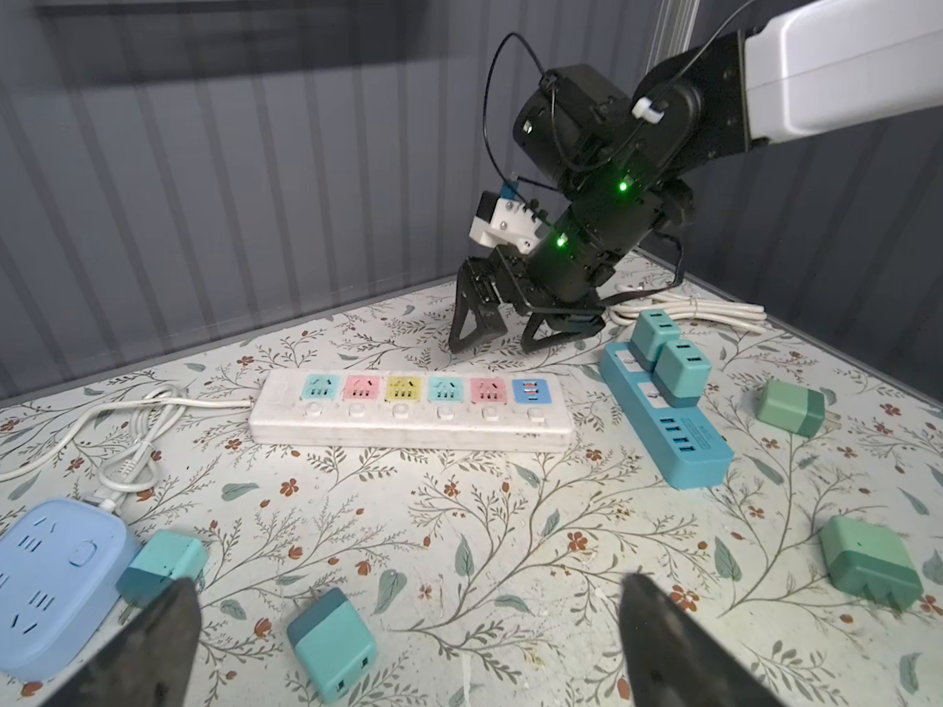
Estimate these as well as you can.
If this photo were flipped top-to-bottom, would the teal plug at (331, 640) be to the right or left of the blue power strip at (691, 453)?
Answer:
left
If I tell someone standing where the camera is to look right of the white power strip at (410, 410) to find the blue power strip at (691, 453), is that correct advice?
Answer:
yes
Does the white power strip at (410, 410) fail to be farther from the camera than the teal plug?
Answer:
no
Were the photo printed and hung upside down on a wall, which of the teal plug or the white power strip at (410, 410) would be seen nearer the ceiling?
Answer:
the teal plug
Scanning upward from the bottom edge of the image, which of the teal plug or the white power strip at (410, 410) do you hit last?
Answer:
the white power strip
